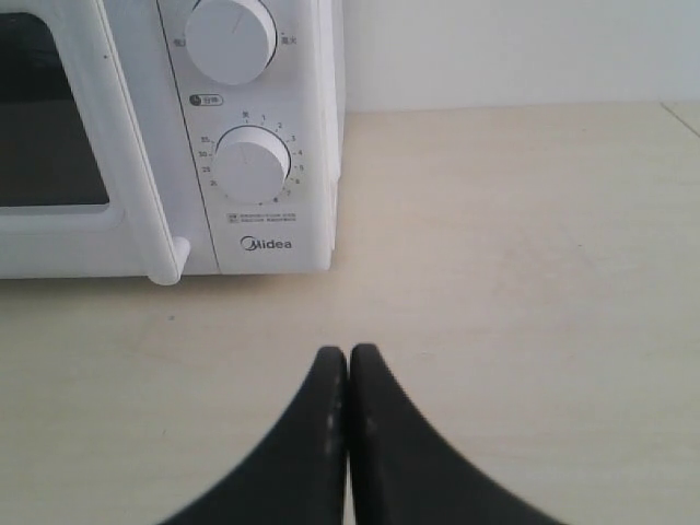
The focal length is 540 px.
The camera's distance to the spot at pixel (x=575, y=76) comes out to 63.6 centimetres.
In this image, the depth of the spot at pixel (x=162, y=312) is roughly 38.5 centimetres.
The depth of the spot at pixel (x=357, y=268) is 41.9 centimetres.
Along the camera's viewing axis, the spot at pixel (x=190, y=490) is 27.5 centimetres out.
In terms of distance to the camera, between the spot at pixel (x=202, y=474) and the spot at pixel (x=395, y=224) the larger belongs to the spot at pixel (x=395, y=224).
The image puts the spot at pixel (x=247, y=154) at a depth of 31.4 centimetres.
